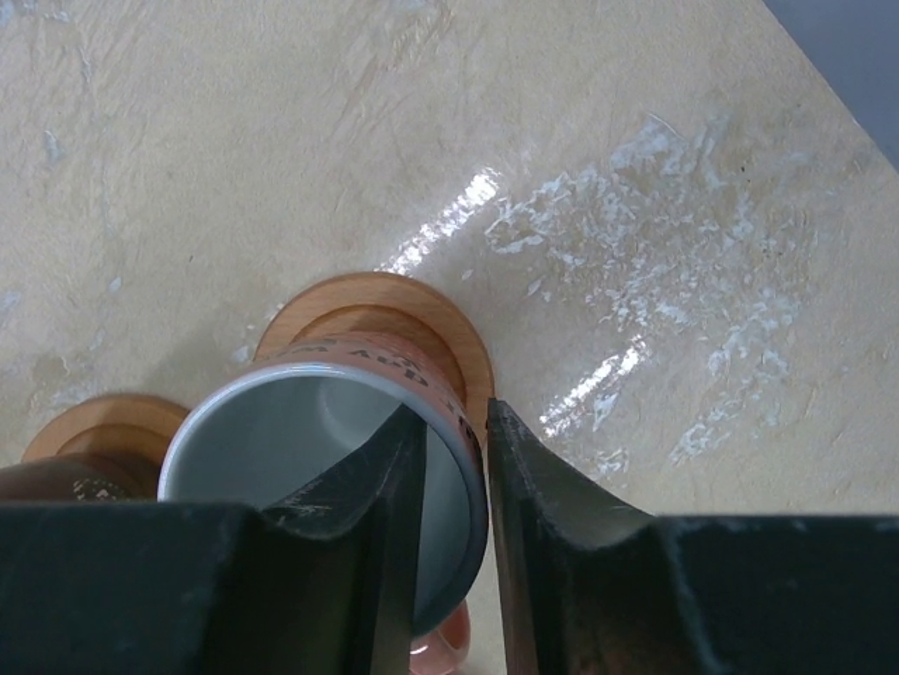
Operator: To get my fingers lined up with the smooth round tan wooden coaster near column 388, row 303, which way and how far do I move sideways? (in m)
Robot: left: 0.024 metres
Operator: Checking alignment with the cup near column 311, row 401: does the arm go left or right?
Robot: left
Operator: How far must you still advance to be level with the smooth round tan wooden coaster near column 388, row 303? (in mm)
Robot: around 55 millimetres
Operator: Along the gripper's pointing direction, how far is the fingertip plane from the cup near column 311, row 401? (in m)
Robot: around 0.013 metres
